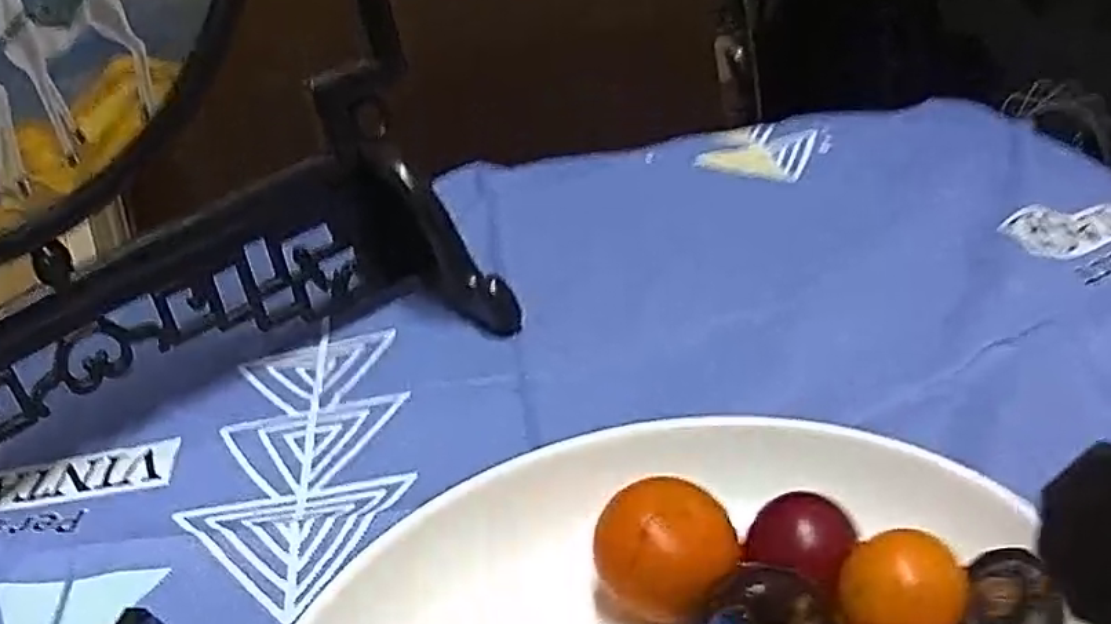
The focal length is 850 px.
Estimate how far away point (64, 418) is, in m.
0.399
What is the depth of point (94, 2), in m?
0.322
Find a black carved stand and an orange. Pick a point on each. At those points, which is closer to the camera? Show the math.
Black carved stand: at (342, 230), depth ≈ 44.1 cm
Orange: at (663, 542), depth ≈ 22.9 cm
Depths: 22.9 < 44.1
Answer: orange
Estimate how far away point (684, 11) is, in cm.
99.3
